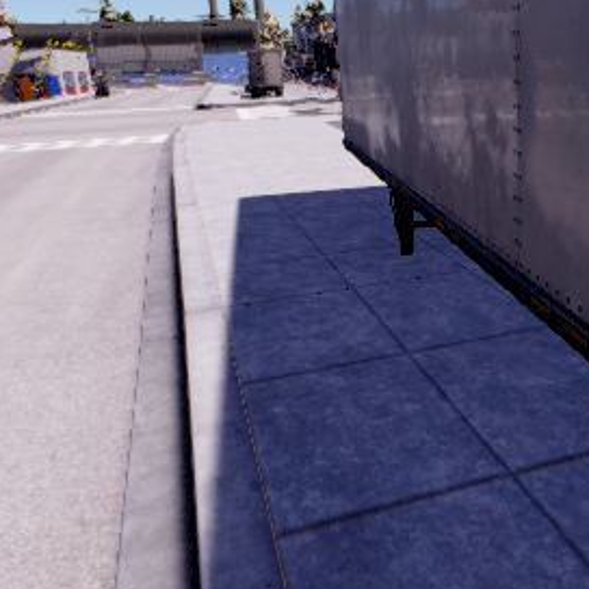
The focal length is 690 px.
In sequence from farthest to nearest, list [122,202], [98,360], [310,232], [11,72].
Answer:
[11,72], [122,202], [310,232], [98,360]

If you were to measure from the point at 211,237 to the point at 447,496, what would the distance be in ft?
21.6

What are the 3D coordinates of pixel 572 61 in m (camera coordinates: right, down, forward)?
(1.14, -0.96, 2.62)

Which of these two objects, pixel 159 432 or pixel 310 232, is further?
pixel 310 232

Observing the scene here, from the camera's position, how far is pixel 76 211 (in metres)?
13.8

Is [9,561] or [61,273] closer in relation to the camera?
[9,561]

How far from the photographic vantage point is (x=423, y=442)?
405 centimetres

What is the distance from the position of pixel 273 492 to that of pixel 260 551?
0.48 meters

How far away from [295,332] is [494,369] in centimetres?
181

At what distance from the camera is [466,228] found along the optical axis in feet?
14.7

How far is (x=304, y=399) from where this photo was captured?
4777 mm

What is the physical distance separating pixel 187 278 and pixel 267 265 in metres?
0.87

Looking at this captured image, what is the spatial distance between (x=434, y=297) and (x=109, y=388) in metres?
2.82

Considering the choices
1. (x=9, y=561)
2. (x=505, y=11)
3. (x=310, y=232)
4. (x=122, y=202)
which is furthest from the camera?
(x=122, y=202)

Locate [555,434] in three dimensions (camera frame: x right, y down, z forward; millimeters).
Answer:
(1538, 822, 3913)

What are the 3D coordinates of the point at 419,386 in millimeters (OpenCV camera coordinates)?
(875, 623, 4724)

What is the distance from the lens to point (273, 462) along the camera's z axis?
4.10m

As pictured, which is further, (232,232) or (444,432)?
(232,232)

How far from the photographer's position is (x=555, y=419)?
160 inches

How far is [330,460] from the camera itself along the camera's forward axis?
403 cm

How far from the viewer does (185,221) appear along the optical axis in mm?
10570

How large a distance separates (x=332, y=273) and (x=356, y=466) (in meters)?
3.72

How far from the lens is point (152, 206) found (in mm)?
13587
